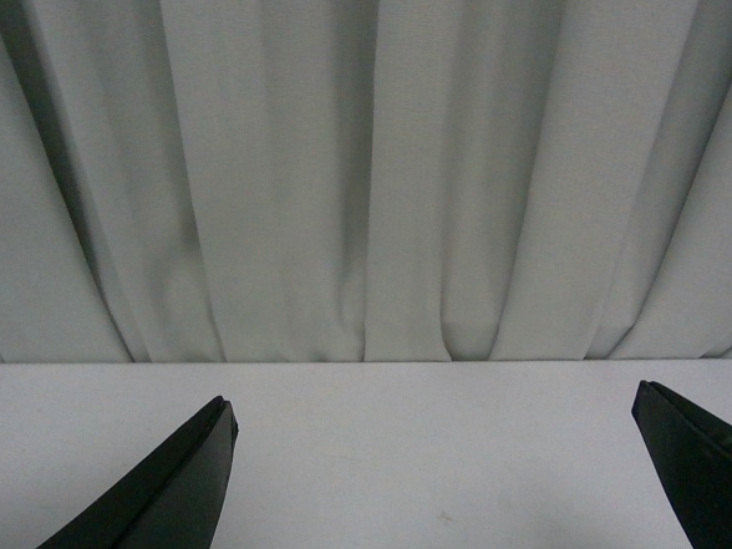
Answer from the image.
depth from camera for the white desk at (422,483)
Answer in millimeters. Reply in plain English.
Answer: The white desk at (422,483) appears at a camera distance of 380 millimeters.
I'd like the distance from the camera to the point at (486,225). Answer in millimeters. Reply in plain English.
Answer: From where the picture was taken, the point at (486,225) is about 405 millimeters away.
Need depth of the point at (75,157) from the camera. Answer in millimeters. Reply in plain English.
Answer: From the look of it, the point at (75,157) is 379 millimeters from the camera.
How do the point at (194,250) and the curtain at (374,171) compare, which is closer to the camera? Reply in plain English.
Answer: Comparing the point at (194,250) and the curtain at (374,171), the smaller distance from the camera belongs to the curtain at (374,171).
Which is closer to the camera if you compare the point at (511,64) and the point at (71,359)? Reply in plain English.
Answer: Looking at the point at (511,64) and the point at (71,359), what sits nearer the lens is the point at (511,64).
Is the point at (90,137) nearer the camera than the point at (386,374), or is it the reverse? Reply in plain English.
Answer: Measured from the camera, the closer of the point at (90,137) and the point at (386,374) is the point at (90,137).
